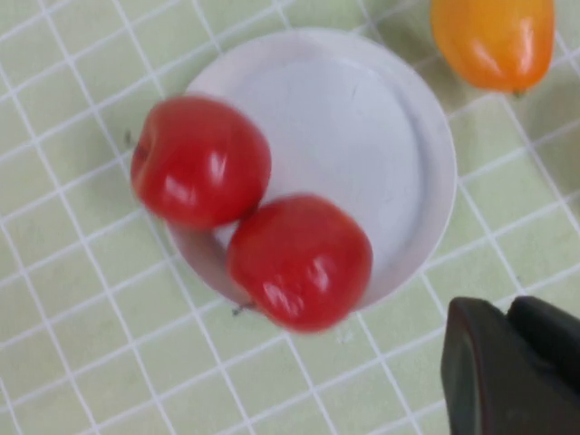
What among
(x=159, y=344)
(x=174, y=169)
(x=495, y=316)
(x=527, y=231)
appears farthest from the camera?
(x=159, y=344)

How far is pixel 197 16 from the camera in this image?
385 millimetres

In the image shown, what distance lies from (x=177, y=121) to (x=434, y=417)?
0.233 meters

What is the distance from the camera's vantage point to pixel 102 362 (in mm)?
373

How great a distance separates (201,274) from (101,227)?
0.283 ft

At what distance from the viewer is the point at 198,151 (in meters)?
0.289

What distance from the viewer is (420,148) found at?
34.9 cm

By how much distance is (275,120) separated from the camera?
0.366 m

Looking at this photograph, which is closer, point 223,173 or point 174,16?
point 223,173

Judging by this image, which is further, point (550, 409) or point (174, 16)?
point (174, 16)

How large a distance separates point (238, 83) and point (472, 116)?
15.3cm

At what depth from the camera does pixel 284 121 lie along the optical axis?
1.199 ft

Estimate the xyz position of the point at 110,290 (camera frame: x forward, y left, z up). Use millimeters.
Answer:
(377, 121, -45)

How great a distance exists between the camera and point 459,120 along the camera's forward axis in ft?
1.154

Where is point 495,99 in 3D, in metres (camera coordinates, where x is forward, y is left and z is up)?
(0.349, -0.132, 0.080)

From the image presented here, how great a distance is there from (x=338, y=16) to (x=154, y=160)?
166mm

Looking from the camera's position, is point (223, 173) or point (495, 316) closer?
point (495, 316)

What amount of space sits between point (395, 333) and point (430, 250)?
0.058 m

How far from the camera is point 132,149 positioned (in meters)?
0.384

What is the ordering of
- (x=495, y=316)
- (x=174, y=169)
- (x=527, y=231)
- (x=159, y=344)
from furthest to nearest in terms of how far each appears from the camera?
(x=159, y=344), (x=527, y=231), (x=174, y=169), (x=495, y=316)

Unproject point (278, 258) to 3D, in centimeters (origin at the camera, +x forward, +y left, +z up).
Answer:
(28.1, 0.4, -1.7)

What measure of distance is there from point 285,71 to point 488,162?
144mm

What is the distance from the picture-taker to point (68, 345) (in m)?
0.378
